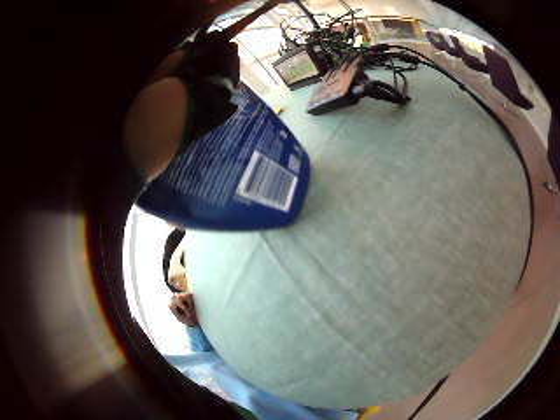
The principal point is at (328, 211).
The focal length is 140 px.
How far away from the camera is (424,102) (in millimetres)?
89

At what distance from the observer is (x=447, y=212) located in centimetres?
6.6

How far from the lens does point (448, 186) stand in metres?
0.068

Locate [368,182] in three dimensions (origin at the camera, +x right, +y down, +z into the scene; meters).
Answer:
(0.028, -0.021, 0.099)

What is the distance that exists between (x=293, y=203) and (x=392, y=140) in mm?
93

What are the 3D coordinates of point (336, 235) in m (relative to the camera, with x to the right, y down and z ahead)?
(0.006, 0.016, 0.099)

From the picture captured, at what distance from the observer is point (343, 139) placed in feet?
0.402

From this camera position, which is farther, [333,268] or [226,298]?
[226,298]

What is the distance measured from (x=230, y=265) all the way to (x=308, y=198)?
0.487 feet

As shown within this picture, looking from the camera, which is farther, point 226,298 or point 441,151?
point 226,298

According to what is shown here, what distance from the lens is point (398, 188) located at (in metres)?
0.087

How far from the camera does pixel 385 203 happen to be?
0.088 m

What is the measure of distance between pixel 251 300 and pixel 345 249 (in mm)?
119

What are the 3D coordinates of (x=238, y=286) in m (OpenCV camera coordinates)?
(-0.107, 0.089, 0.134)

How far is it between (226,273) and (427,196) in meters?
0.239

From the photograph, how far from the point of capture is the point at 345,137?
0.122m

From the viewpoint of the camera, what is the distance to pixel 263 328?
0.100m

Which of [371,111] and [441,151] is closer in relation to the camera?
[441,151]

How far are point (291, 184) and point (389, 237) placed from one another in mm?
76

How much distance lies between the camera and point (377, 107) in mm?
114

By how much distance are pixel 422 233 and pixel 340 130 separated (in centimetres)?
11.8

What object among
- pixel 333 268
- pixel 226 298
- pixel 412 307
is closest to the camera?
pixel 412 307

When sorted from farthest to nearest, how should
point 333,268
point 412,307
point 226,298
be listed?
1. point 226,298
2. point 333,268
3. point 412,307
